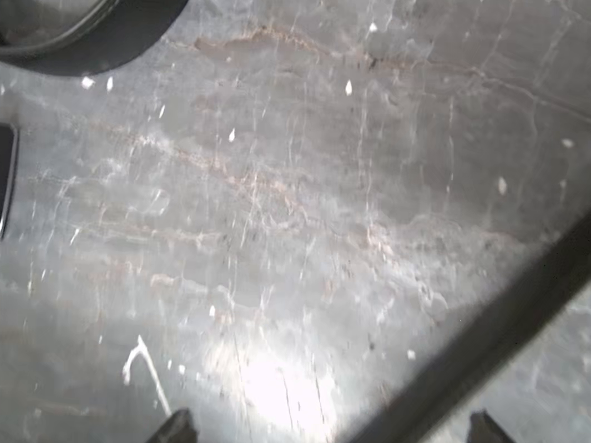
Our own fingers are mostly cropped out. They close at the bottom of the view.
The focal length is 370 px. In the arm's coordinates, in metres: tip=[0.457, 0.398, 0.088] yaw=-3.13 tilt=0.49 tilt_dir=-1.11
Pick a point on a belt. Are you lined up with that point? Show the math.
Belt: pixel (128, 19)
Spot straight below the gripper: (376, 338)
Gap right in the picture ≈ -0.100 m
Gap up in the picture ≈ 0.123 m
Picture right, in the arm's axes = (cos(yaw), sin(yaw)) = (cos(-3.13), sin(-3.13)) = (-1.000, -0.012)
Picture up, in the arm's axes = (-sin(yaw), cos(yaw)) = (0.012, -1.000)
Move = gap right * picture right + gap up * picture up = -0.100 * (-1.000, -0.012) + 0.123 * (0.012, -1.000) = (0.101, -0.122) m
Target = tip + move = (0.457, 0.398) + (0.101, -0.122) = (0.558, 0.276) m
Distance to move = sqrt(0.101^2 + (-0.122)^2) = 0.158 m
Lined up (within 0.02 m)? 0.158 >= 0.02, so no
